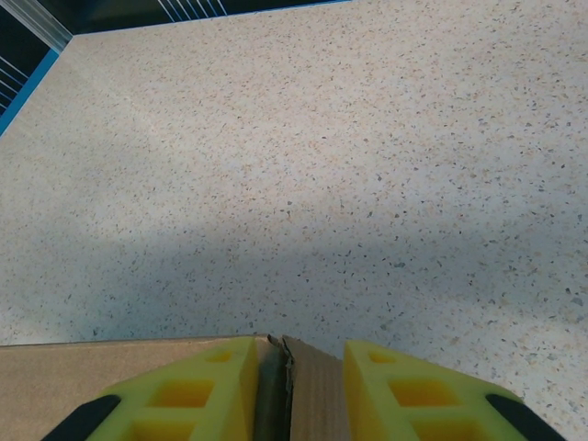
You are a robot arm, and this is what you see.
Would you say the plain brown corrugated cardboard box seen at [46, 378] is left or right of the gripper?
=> left
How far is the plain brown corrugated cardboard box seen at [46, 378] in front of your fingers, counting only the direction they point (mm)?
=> 25
